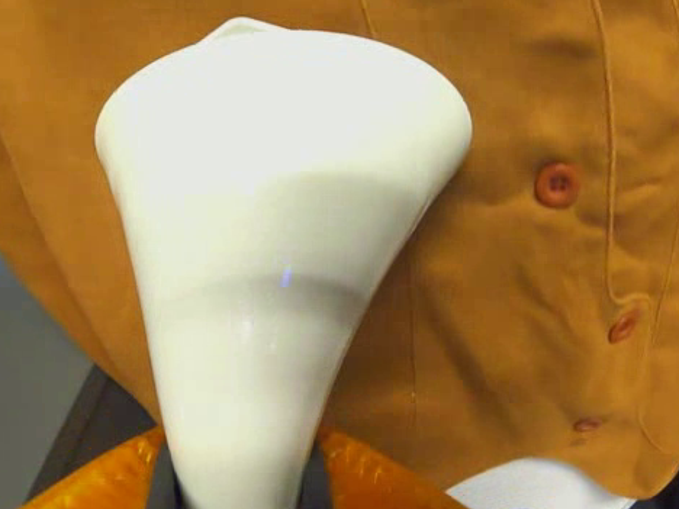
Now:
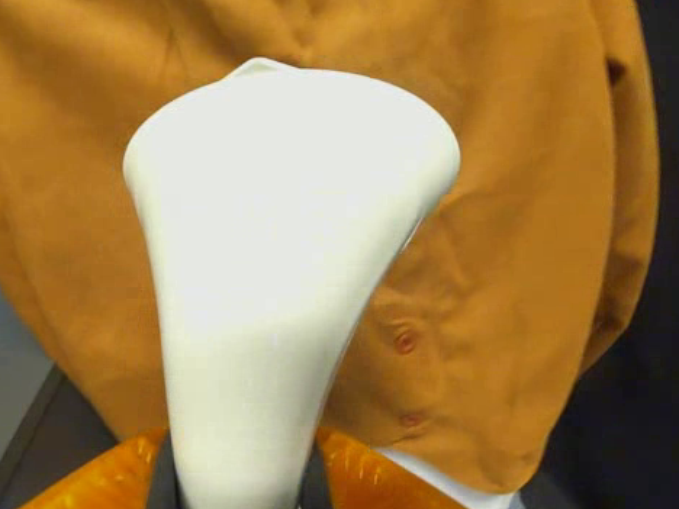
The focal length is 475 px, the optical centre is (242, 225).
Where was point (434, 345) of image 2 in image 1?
[650, 330]
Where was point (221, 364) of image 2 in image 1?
moved
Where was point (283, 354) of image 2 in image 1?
moved
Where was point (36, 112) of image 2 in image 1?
out of view
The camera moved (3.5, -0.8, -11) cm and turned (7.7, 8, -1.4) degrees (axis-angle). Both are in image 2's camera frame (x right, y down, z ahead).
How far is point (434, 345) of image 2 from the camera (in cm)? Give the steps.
Same point in image 1: (650, 330)
Lens distortion: too large to triangulate
Estimated depth ~ 26.5 cm
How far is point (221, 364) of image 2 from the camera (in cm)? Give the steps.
Same point in image 1: it moved, so can't triangulate
Estimated depth ~ 11.4 cm
